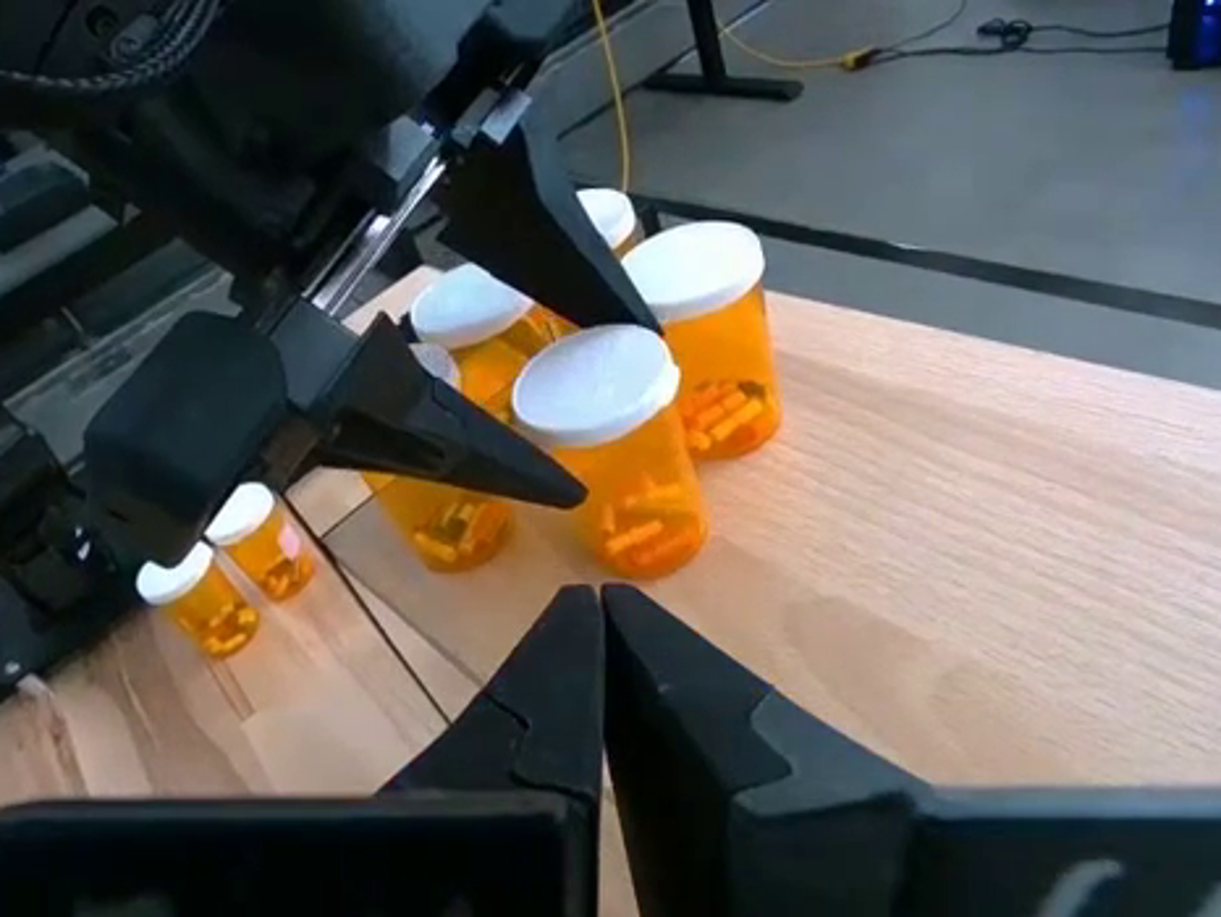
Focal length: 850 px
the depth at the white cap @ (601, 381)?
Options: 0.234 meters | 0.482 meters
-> 0.234 meters
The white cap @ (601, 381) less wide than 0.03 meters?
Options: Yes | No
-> No
